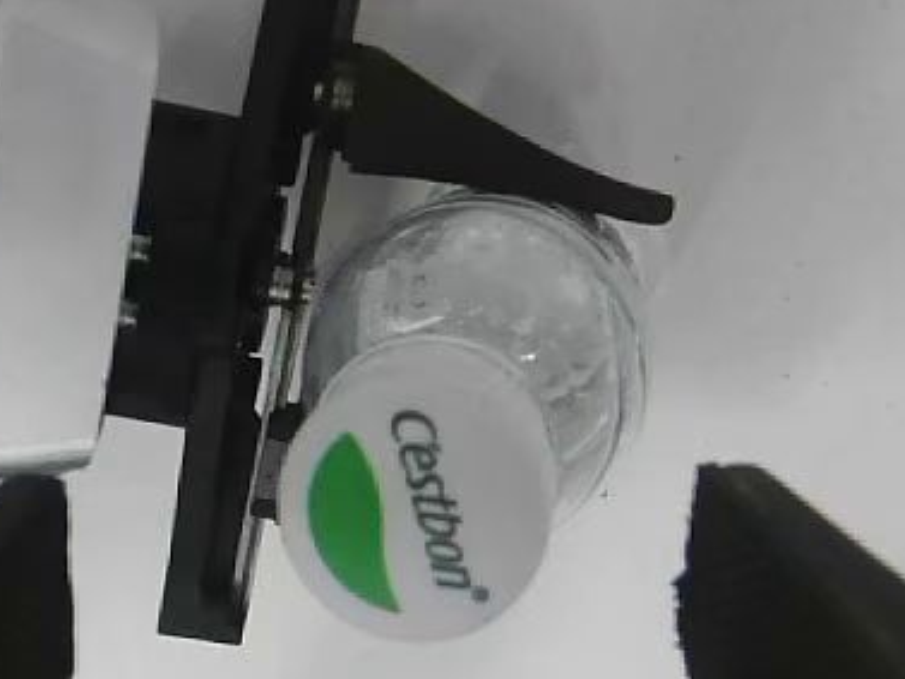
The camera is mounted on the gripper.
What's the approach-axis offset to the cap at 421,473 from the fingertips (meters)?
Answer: 0.009 meters
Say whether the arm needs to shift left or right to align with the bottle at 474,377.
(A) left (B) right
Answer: B
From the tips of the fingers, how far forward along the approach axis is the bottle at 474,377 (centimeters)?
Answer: 1.7 centimeters
